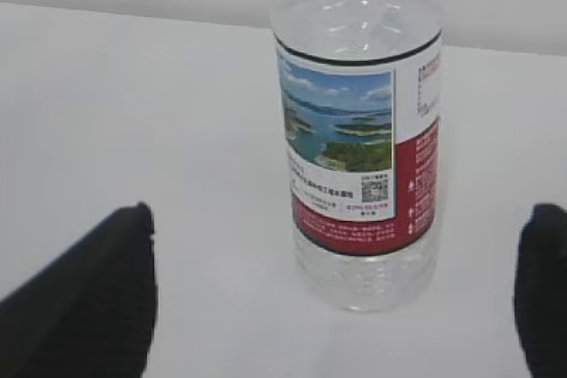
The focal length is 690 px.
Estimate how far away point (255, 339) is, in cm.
29.4
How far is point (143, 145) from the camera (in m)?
0.417
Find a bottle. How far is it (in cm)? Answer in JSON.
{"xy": [355, 55], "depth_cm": 23.4}
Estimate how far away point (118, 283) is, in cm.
9.9
